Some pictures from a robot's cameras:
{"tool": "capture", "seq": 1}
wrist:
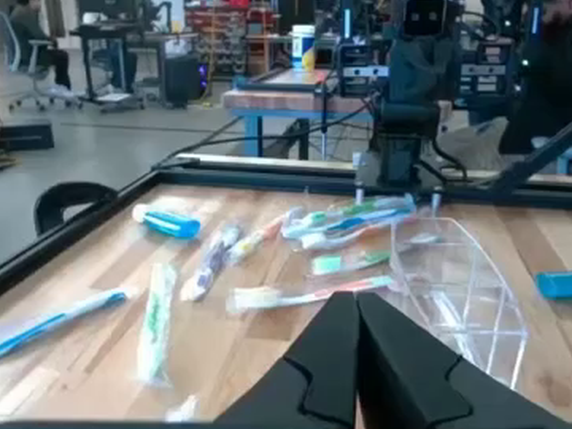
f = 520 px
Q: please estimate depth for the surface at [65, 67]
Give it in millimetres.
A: ~4242 mm.
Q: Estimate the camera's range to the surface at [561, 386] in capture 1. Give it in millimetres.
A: ~351 mm.
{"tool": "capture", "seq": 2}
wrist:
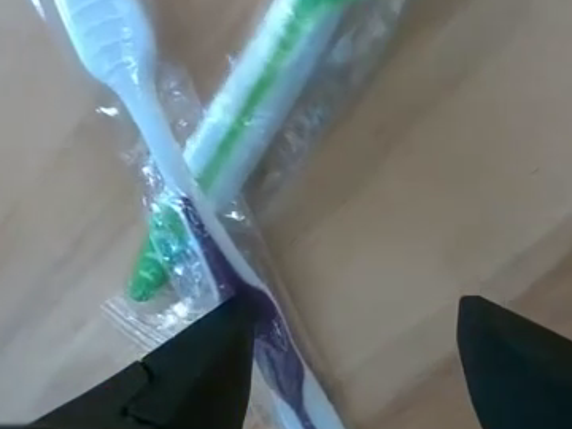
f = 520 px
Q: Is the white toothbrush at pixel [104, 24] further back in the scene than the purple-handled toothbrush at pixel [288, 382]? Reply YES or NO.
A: NO.
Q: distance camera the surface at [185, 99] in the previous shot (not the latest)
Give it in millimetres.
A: ~4319 mm.
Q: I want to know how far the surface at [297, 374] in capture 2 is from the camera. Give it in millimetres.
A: ~130 mm.
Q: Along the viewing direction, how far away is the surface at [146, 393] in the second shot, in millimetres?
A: ~64 mm.
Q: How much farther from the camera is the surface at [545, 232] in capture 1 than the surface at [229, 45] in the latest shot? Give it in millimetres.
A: 488 mm.
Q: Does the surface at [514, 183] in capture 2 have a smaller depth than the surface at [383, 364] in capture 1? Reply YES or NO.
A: NO.
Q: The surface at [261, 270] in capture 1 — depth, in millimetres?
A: ~505 mm.
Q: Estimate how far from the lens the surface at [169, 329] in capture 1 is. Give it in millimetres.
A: ~413 mm.
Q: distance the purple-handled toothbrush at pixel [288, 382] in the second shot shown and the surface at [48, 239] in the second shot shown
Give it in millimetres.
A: ~70 mm.
